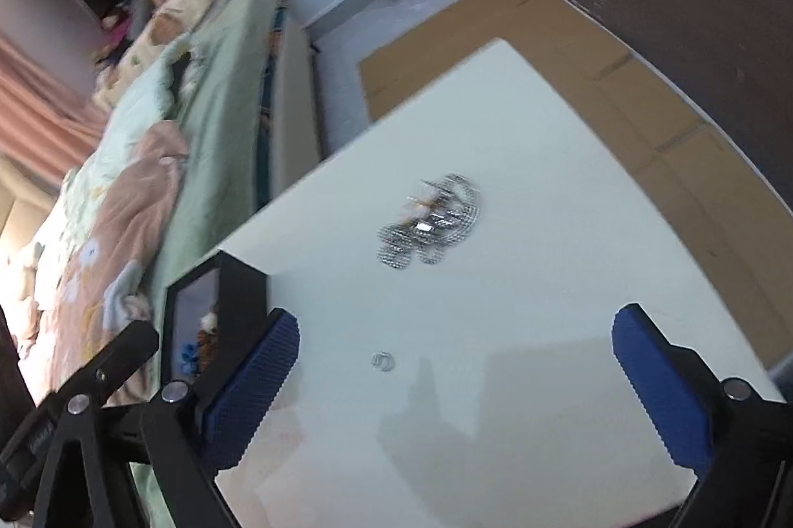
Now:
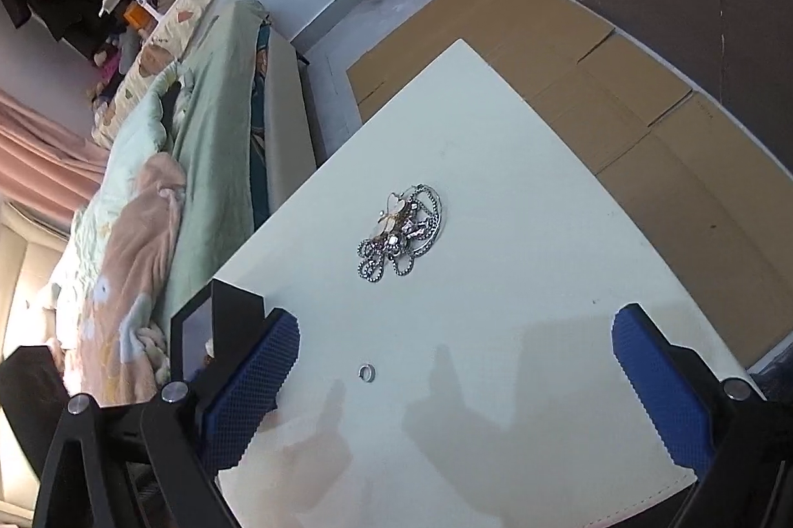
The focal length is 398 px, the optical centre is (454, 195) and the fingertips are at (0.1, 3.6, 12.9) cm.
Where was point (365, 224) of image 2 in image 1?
[389, 209]
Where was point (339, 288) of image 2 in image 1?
[357, 273]
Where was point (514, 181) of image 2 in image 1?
[554, 180]
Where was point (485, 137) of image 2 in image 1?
[525, 135]
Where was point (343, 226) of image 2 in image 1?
[363, 210]
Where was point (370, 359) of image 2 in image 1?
[388, 348]
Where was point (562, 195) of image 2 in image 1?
[601, 199]
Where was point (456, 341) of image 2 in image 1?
[485, 334]
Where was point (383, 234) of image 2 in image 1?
[410, 220]
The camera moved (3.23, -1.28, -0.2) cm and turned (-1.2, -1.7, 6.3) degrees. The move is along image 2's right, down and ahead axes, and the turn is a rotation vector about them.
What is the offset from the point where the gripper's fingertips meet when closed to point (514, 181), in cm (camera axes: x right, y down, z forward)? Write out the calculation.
In image 1: (554, 180)
Lens distortion: small
Corrected for the turn = (554, 180) rotated by (1.2, 1.7, -6.3) degrees = (564, 160)
Shift in x = 564 - 514 = 50 px
Pixels from centre = 564 - 454 = 110 px
Depth = (focal length · move right - pixels from centre · move ahead) / shift = (398 · 3.23 - 110 · (-0.2)) / 50 = (1285.54 - (-22)) / 50 = 1307.54 / 50 = 26.2 cm
Right of the camera = (x - centre x) · depth / focal length = (514 - 454) · 26.2 / 398 = 3.9 cm
Down from the camera = (y - centre y) · depth / focal length = (181 - 195) · 26.2 / 398 = -0.9 cm
From the fingertips = (right, down, depth) - fingertips = (3.9, -0.9, 26.2) - (0.1, 3.6, 12.9) = (3.8, -4.5, 13.3) cm
Would the fingertips close on that exact spot? no
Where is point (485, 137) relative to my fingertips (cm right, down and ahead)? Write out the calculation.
In image 1: (525, 135)
Lens distortion: small
Corrected for the turn = (525, 135) rotated by (1.2, 1.7, -6.3) degrees = (530, 118)
Shift in x = 530 - 485 = 45 px
Pixels from centre = 530 - 454 = 76 px
Depth = (focal length · move right - pixels from centre · move ahead) / shift = (398 · 3.23 - 76 · (-0.2)) / 45 = (1285.54 - (-15.2)) / 45 = 1300.74 / 45 = 28.9 cm
Right of the camera = (x - centre x) · depth / focal length = (485 - 454) · 28.9 / 398 = 2.3 cm
Down from the camera = (y - centre y) · depth / focal length = (137 - 195) · 28.9 / 398 = -4.2 cm
From the fingertips = (right, down, depth) - fingertips = (2.3, -4.2, 28.9) - (0.1, 3.6, 12.9) = (2.2, -7.8, 16.0) cm
Would the fingertips close on that exact spot? no
